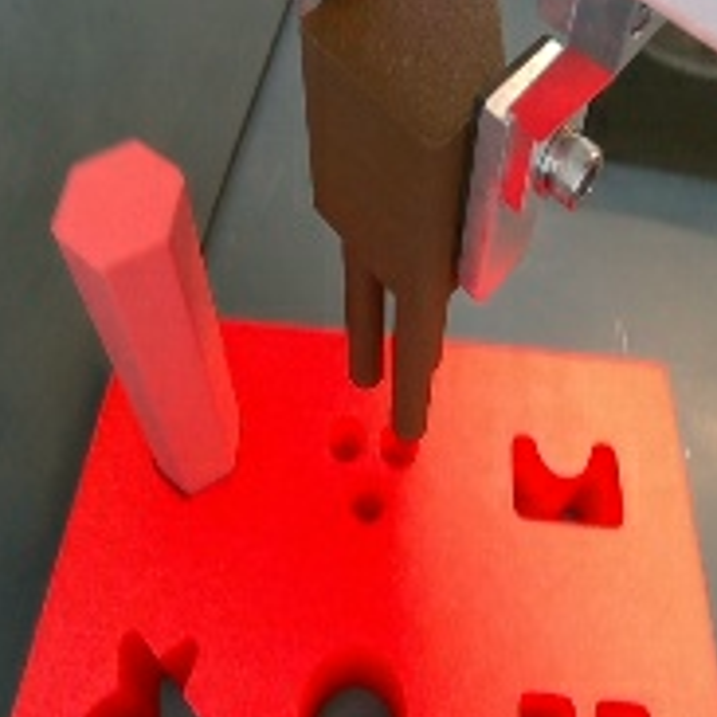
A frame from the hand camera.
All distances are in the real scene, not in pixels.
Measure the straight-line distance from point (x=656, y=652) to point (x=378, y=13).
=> 18.3 cm
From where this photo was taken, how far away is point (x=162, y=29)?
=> 34.0 cm
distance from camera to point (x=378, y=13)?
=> 12.1 cm
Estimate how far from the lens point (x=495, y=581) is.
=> 21.9 cm
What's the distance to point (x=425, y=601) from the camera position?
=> 21.7 cm
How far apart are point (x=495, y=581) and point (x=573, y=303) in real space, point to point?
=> 15.5 cm
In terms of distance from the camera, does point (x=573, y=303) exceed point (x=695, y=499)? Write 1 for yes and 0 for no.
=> 1
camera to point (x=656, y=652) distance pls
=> 20.9 cm
